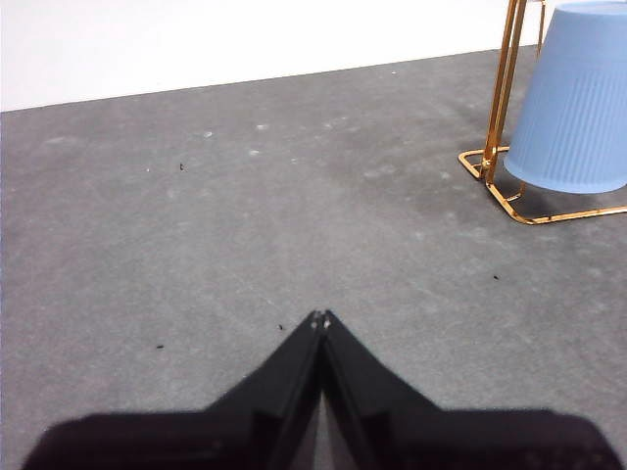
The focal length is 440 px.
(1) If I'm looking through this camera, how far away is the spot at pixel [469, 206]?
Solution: About 0.37 metres
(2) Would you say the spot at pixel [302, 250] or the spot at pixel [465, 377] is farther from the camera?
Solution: The spot at pixel [302, 250]
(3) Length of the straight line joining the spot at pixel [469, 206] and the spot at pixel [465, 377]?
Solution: About 0.17 metres
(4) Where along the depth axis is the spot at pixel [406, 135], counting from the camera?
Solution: About 0.49 metres
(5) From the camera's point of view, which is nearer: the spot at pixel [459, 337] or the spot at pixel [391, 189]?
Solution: The spot at pixel [459, 337]
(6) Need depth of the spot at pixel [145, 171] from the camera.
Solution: About 0.45 metres
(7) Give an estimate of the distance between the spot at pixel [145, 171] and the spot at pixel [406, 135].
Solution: About 0.28 metres
